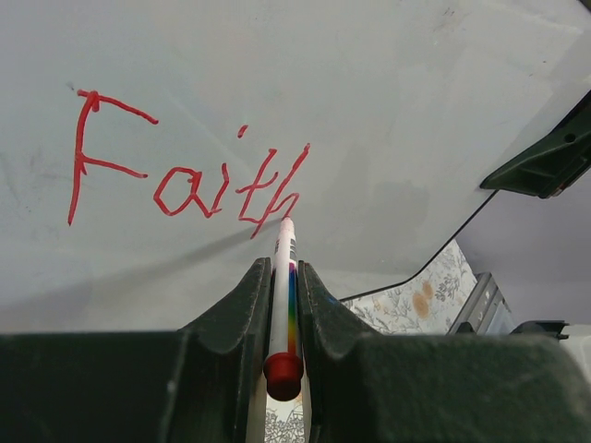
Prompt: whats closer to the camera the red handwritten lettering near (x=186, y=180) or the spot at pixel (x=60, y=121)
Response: The spot at pixel (x=60, y=121).

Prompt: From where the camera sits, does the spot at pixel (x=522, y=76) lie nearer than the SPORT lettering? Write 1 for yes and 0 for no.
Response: I'd need a view that shows the SPORT lettering, and this one doesn't.

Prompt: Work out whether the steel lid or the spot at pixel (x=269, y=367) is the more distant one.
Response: I can't tell, because I don't see any steel lid.

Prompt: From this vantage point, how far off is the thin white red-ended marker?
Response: Around 169 millimeters.

